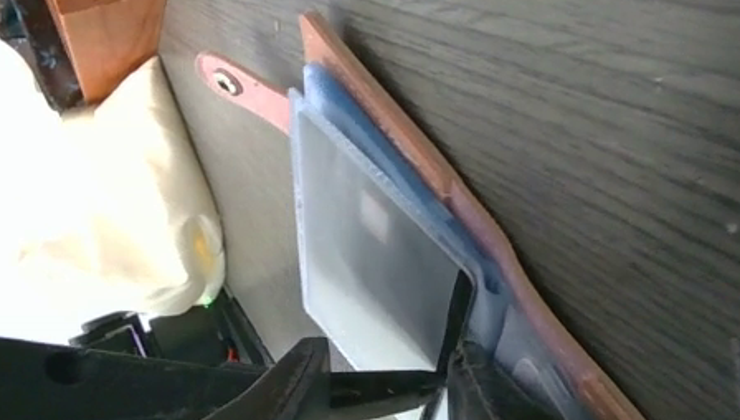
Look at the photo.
Query: Tell me the distance from the camera to point x=237, y=166. No need to be exact.
Result: 35 centimeters
Query: Give me the range from the camera to point x=552, y=159. No need to be exact.
Result: 10 centimeters
Query: Please verify whether the lens is less than 6 centimeters from point x=359, y=78. (Y/N)
Result: N
Query: Need the closer of point x=83, y=377 and point x=451, y=66 to the camera.
Result: Point x=451, y=66
Query: Could you work out the distance between point x=451, y=66 and point x=42, y=417? No need to be exact.
Result: 11 centimeters
Query: Looking at this photo, what's the depth of point x=42, y=417? No need to be exact.
Result: 14 centimeters
Query: Say the depth of point x=395, y=134. No need to be exact.
Result: 14 centimeters
Query: Roughly how far is point x=237, y=166 from point x=83, y=377 in the actual scene? No need to be exact.
Result: 21 centimeters
